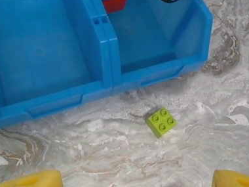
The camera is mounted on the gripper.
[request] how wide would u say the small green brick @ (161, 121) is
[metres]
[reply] 0.04 m.
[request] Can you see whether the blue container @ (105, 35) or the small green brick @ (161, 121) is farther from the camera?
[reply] The small green brick.
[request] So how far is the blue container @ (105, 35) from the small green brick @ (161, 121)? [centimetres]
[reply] 15 cm.
